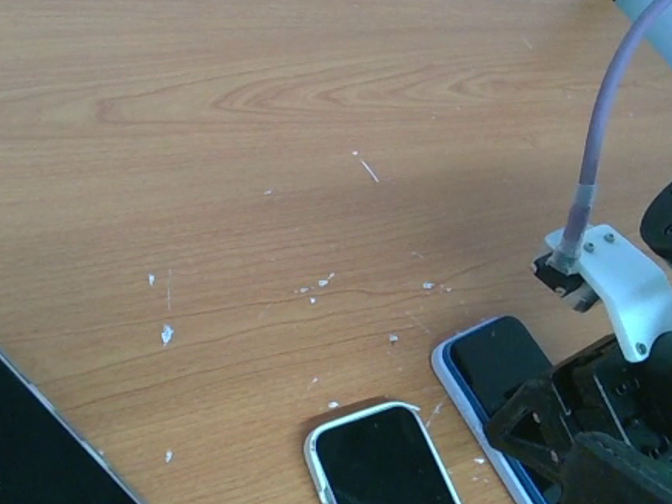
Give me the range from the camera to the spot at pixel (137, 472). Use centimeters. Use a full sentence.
Along the camera's viewing axis, the spot at pixel (137, 472) is 30.6 centimeters out.

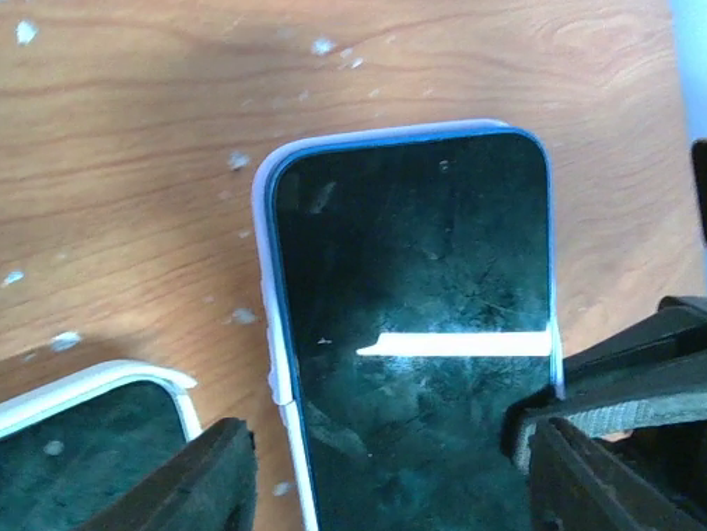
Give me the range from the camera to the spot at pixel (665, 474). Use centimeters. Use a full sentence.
Along the camera's viewing axis, the spot at pixel (665, 474) is 16.6 centimeters out.

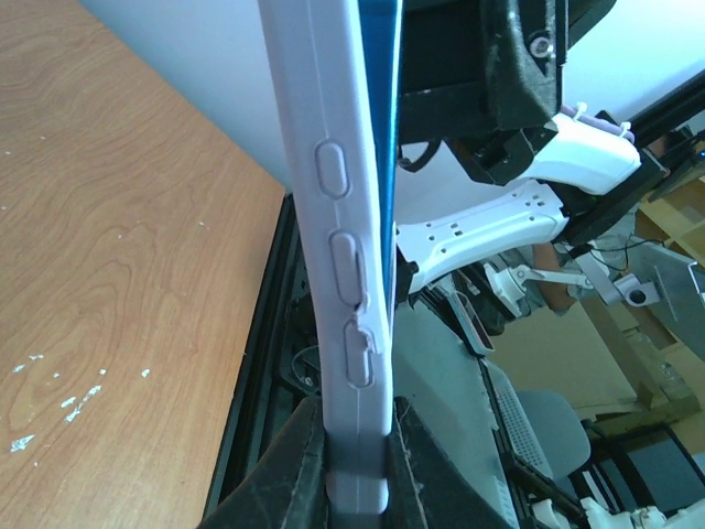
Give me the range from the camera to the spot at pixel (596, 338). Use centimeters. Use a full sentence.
Along the camera's viewing axis, the spot at pixel (596, 338) is 322.8 centimeters out.

